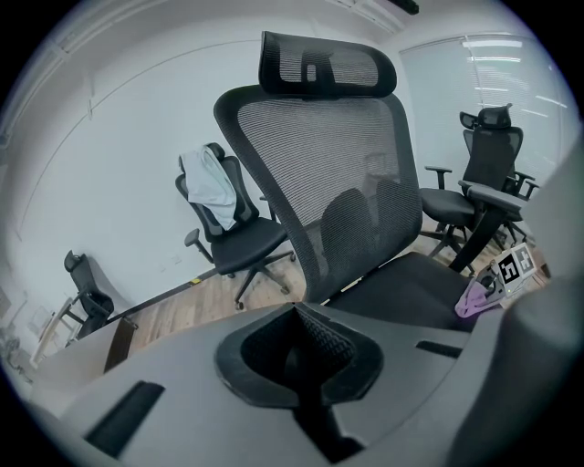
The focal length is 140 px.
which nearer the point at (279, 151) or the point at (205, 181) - the point at (279, 151)
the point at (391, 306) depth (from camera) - 31.7 centimetres
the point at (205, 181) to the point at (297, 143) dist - 89.8 centimetres
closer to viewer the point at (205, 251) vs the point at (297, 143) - the point at (297, 143)
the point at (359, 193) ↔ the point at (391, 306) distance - 32.5 centimetres
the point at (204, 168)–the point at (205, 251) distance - 59.4 centimetres
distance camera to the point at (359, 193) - 28.8 centimetres
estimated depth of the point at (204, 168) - 84.0 centimetres
